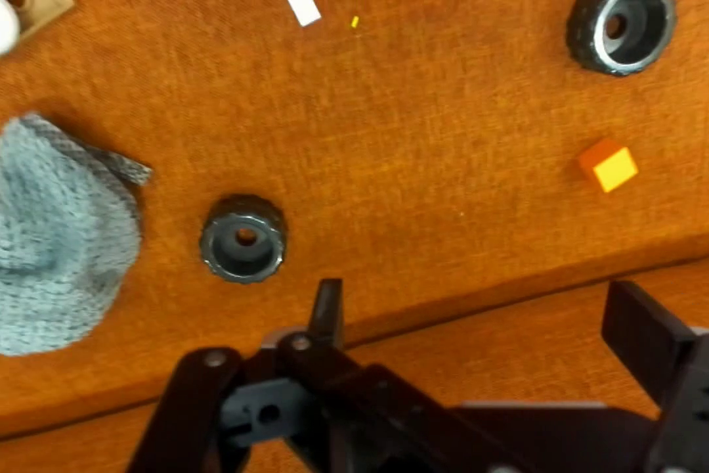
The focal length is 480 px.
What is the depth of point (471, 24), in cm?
31.2
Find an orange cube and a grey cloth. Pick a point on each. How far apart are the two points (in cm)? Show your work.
Orange cube: at (610, 166), depth ≈ 34.9 cm
Grey cloth: at (52, 242), depth ≈ 29.2 cm
Gap in the image plane ≈ 36.8 cm
Depth gap = 34.9 - 29.2 = 5.7 cm
Distance = √(gap in the image plane² + depth gap²) = √(36.8² + 5.7²) = 37.2 cm
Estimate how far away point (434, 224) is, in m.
0.371
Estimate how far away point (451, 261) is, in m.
0.388
